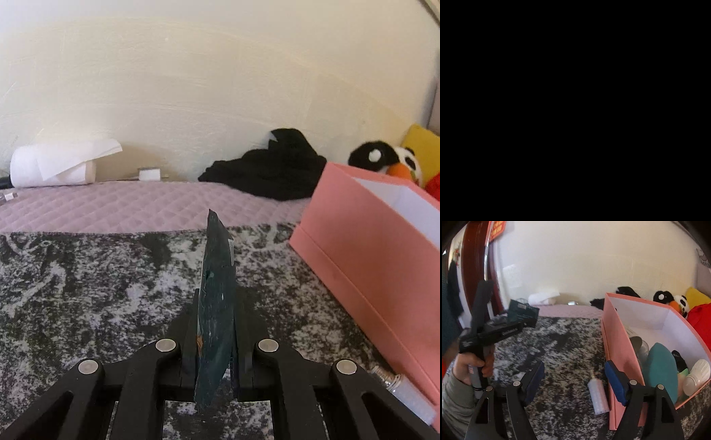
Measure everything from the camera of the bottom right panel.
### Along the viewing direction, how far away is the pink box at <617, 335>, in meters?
Around 0.179 meters.

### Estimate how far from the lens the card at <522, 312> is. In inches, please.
Around 7.9 inches.

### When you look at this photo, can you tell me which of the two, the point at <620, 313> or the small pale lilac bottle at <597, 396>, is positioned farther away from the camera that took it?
The point at <620, 313> lies farther out.

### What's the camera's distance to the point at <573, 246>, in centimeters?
Its depth is about 42.2 centimeters.

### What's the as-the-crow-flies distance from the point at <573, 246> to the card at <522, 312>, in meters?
Somewhere around 0.515 meters.

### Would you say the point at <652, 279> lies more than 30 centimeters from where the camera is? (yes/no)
Yes.

